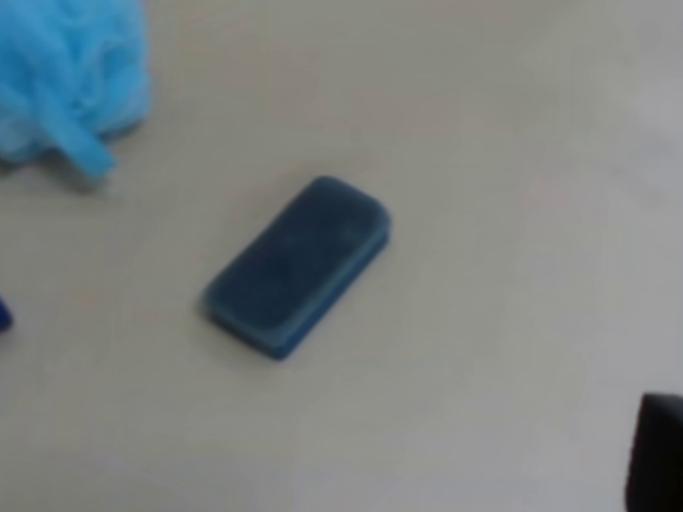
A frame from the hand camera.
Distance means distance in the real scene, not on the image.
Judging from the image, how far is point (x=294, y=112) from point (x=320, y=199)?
9.9 centimetres
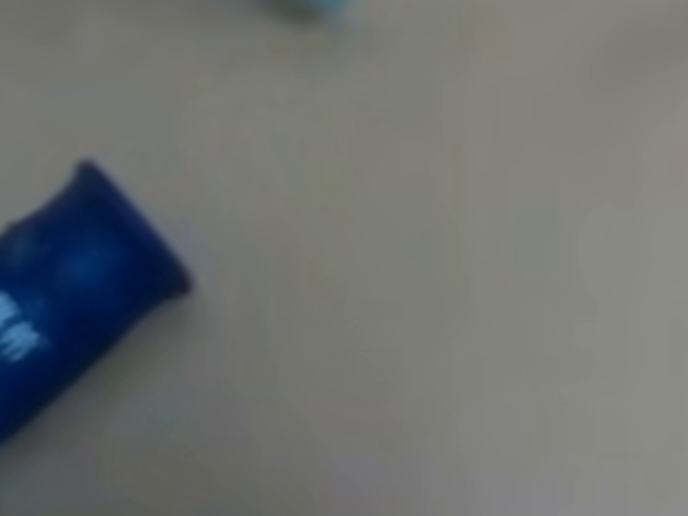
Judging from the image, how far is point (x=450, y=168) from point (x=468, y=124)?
1.6 centimetres
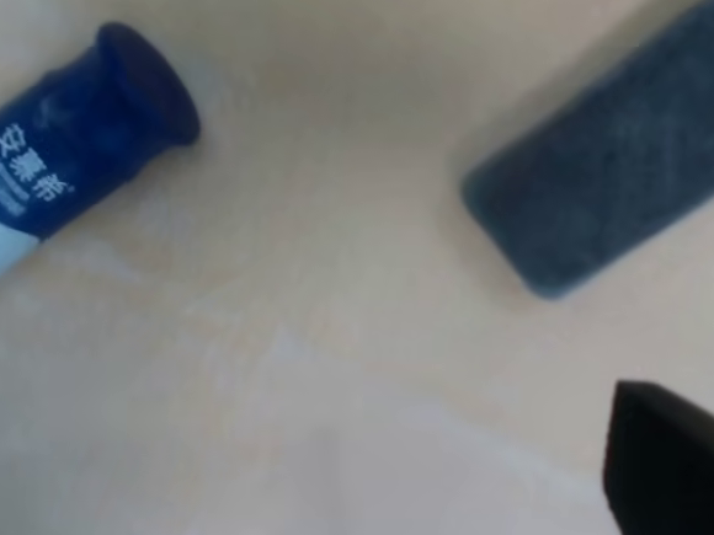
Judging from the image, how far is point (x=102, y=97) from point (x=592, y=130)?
15.8 centimetres
